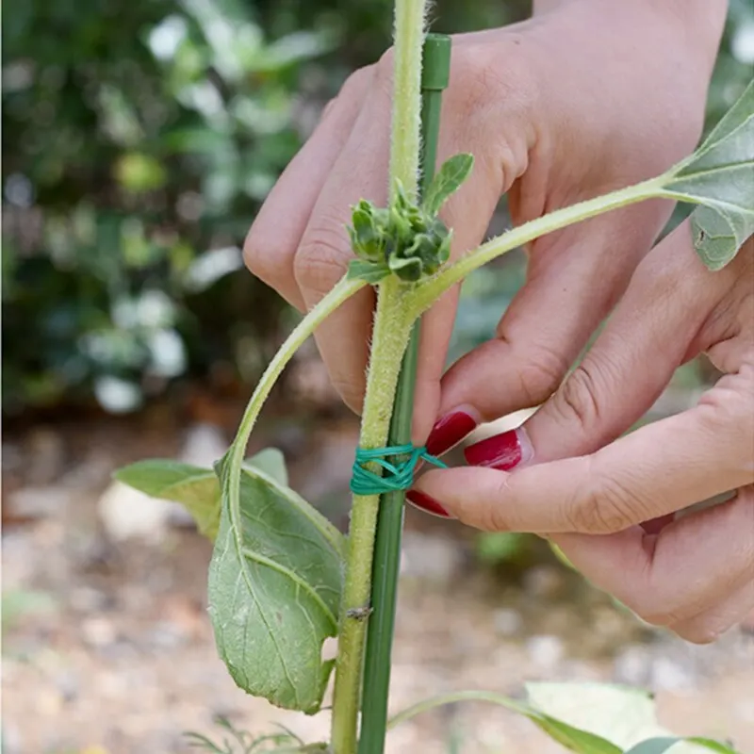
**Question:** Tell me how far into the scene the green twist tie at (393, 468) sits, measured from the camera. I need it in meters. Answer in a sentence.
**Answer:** The green twist tie at (393, 468) has a depth from the camera of 0.402 meters.

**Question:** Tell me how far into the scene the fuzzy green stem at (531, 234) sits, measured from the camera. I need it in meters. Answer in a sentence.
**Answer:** The fuzzy green stem at (531, 234) has a depth from the camera of 0.376 meters.

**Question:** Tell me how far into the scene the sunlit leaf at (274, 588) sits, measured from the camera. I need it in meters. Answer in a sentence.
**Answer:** The sunlit leaf at (274, 588) has a depth from the camera of 0.407 meters.

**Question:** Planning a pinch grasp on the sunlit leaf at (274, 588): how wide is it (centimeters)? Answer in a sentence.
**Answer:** Measured across, the sunlit leaf at (274, 588) comes to 3.2 centimeters.

